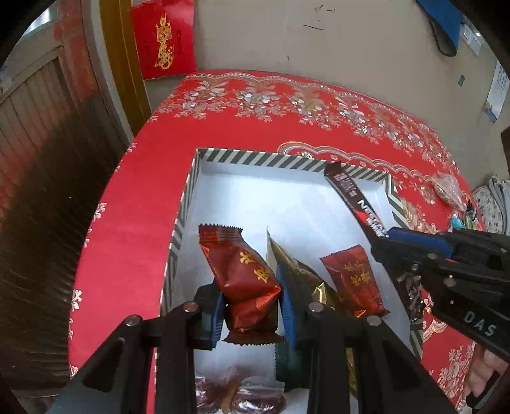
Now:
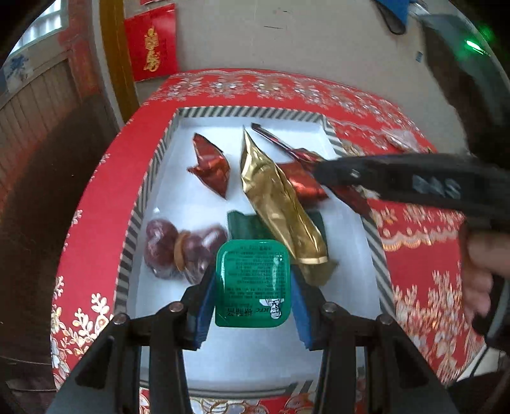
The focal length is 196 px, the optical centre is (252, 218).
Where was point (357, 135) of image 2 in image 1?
[409, 187]
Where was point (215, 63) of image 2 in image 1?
[241, 64]
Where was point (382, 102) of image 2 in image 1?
[422, 127]
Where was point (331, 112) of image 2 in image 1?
[382, 149]
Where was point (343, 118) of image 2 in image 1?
[394, 160]
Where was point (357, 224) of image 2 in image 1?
[403, 330]
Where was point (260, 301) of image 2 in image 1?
out of view
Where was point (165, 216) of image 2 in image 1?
hidden
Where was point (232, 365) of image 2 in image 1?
out of view
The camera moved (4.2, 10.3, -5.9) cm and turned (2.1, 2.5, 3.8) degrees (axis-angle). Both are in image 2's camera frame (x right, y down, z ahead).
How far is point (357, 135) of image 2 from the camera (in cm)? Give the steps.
Same point in image 1: (409, 187)
Lens distortion: too large to triangulate
Depth by eye ~ 31.7 cm
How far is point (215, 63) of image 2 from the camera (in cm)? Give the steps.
Same point in image 1: (241, 64)
Lens distortion: too large to triangulate
Depth by eye ~ 46.4 cm
